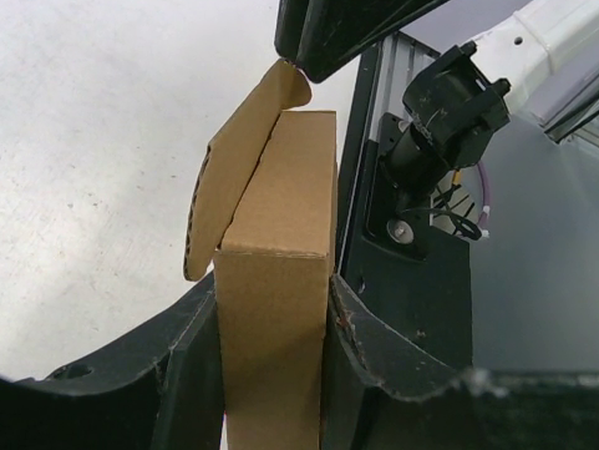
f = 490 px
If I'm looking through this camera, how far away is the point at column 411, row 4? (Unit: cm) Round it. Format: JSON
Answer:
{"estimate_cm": 19}
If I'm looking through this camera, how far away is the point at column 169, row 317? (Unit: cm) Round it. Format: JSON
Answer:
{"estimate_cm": 10}
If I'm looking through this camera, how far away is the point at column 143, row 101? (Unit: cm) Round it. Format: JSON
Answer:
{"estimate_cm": 46}
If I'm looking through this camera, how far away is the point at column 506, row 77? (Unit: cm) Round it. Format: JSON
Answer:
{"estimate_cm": 40}
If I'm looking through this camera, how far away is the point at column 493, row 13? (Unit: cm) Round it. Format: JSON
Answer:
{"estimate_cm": 68}
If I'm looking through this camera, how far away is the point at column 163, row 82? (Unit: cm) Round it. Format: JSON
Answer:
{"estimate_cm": 48}
